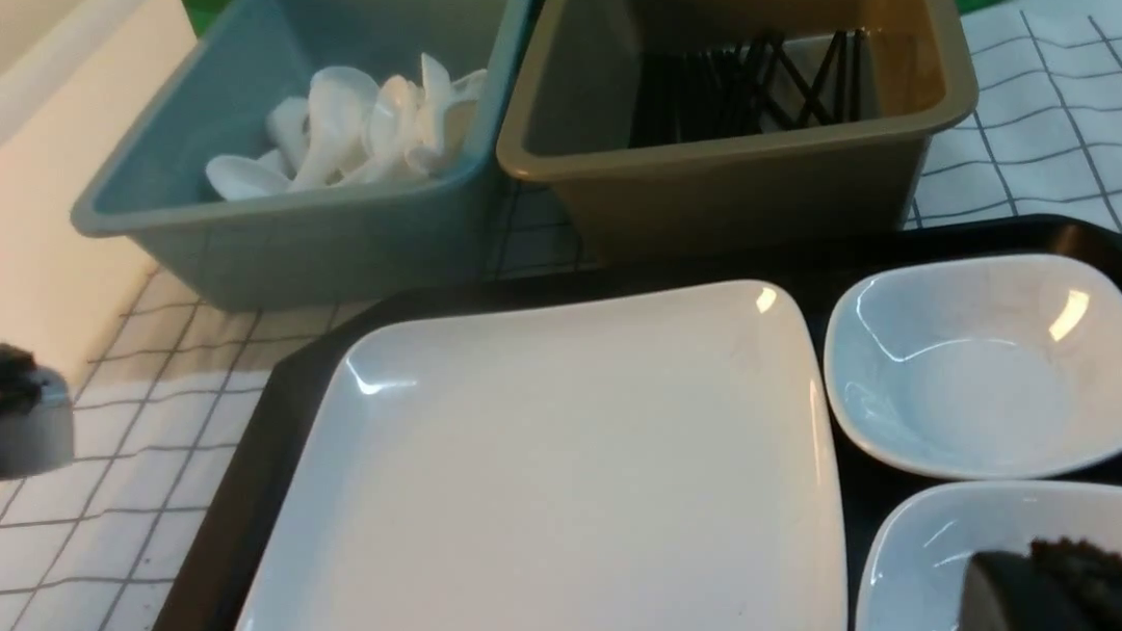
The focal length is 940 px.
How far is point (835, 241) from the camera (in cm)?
50.4
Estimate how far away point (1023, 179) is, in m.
0.536
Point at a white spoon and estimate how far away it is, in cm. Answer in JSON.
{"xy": [240, 179], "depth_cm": 58.4}
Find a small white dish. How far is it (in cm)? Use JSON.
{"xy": [993, 378], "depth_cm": 42.4}
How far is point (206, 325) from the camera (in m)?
0.568
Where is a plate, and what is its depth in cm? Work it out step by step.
Pixel: (554, 558)
Endpoints: (282, 507), (840, 507)
Apparent size = 840 - 282 = 558 px
Actual size ≈ 24.7 cm
Depth = focal length × actual size / apparent size = 940 × 24.7 / 558 = 41.6 cm
